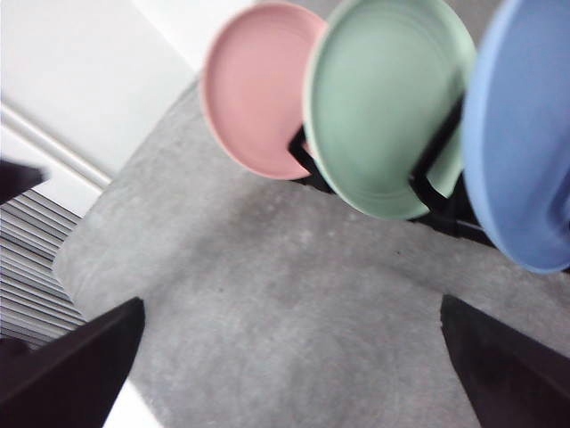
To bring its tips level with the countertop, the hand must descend 9.4 inches.
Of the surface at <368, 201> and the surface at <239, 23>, the surface at <239, 23> is higher.
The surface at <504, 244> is 4.2 inches above the countertop.
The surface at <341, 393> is 0.0 inches above the countertop.
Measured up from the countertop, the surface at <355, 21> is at 6.8 inches.
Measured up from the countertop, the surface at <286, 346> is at 0.0 inches.
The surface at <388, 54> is 5.1 inches above the countertop.
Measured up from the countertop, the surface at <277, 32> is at 5.7 inches.
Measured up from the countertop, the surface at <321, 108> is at 6.0 inches.
